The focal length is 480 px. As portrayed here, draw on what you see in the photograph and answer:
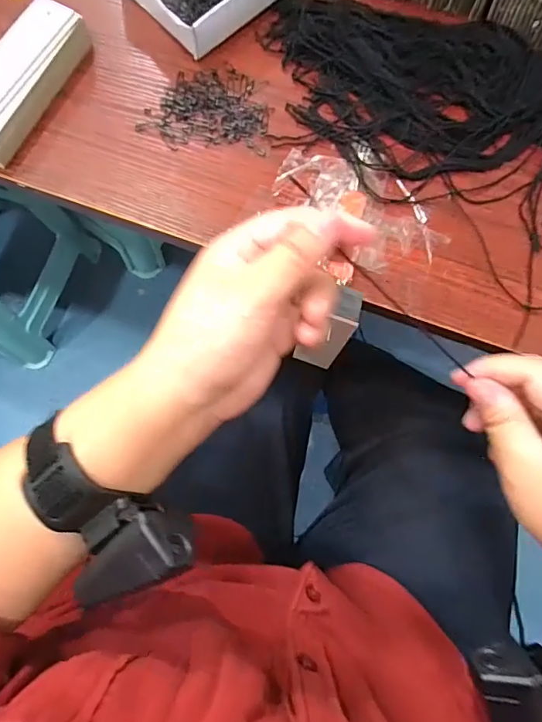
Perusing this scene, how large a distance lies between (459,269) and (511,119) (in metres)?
0.116

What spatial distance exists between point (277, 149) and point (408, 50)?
12.0 cm

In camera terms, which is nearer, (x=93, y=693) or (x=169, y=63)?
(x=93, y=693)

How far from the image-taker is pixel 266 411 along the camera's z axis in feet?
1.671

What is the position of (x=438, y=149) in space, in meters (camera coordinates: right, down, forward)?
(0.115, -0.147, 0.337)

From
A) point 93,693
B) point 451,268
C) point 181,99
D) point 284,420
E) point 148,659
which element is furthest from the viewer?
point 284,420

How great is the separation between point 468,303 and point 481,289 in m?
0.012

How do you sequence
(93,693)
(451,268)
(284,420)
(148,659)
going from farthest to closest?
1. (284,420)
2. (451,268)
3. (148,659)
4. (93,693)

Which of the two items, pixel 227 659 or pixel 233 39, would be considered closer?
pixel 227 659

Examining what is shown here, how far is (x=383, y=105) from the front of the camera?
1.128 ft

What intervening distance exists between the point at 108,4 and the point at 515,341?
40.1 centimetres

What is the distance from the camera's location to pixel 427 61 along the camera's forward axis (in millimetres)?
347

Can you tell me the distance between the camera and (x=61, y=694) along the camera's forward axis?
0.190 meters

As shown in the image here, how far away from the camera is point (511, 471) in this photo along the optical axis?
24.7cm

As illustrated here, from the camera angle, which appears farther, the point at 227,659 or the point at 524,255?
the point at 524,255

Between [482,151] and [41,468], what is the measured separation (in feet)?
1.128

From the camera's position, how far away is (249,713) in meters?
0.216

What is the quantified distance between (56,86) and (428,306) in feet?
1.031

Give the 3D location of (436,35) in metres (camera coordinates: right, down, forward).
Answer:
(0.119, -0.237, 0.352)

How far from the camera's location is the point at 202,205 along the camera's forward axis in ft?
1.083

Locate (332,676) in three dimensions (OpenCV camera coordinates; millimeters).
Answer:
(36, 188, 291)

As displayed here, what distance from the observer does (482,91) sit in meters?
0.341

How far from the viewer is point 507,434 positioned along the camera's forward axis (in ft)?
0.816
